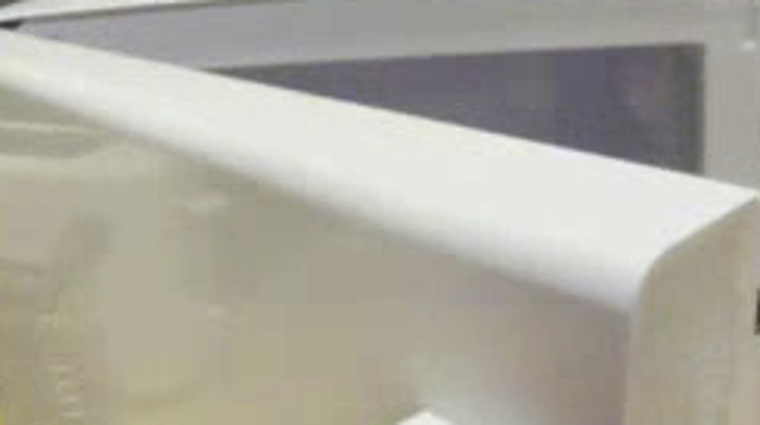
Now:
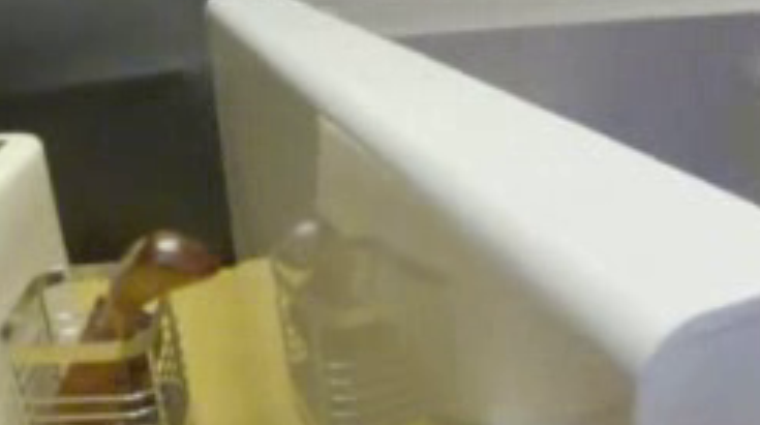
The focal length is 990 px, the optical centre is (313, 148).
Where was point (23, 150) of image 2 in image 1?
out of view
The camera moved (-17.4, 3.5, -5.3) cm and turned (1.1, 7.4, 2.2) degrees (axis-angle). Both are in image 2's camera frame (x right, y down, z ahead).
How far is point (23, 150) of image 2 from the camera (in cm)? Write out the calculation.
Same point in image 1: out of view, so can't triangulate
Depth by eye ~ 57.7 cm
